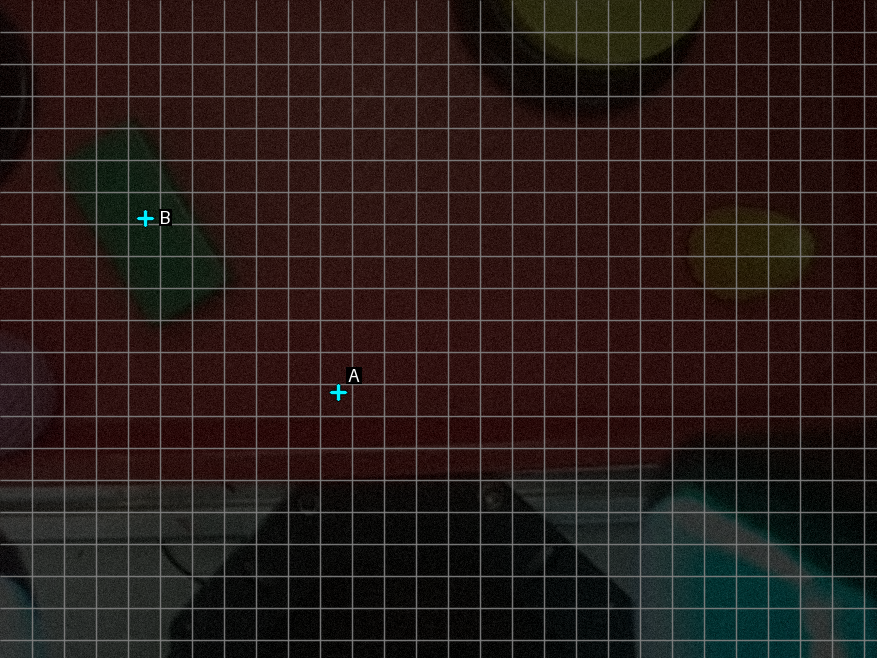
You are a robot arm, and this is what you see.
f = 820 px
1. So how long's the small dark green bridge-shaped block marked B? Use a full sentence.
The real-world length of the small dark green bridge-shaped block marked B comes to approximately 59 millimeters.
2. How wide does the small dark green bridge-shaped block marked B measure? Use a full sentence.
Measured across, the small dark green bridge-shaped block marked B comes to 29 millimeters.
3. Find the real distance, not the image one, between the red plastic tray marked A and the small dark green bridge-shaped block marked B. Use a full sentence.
From the red plastic tray marked A to the small dark green bridge-shaped block marked B it is 86 millimeters.
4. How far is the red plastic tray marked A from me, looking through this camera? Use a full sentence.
Along the camera's viewing axis, the red plastic tray marked A is 276 millimeters out.
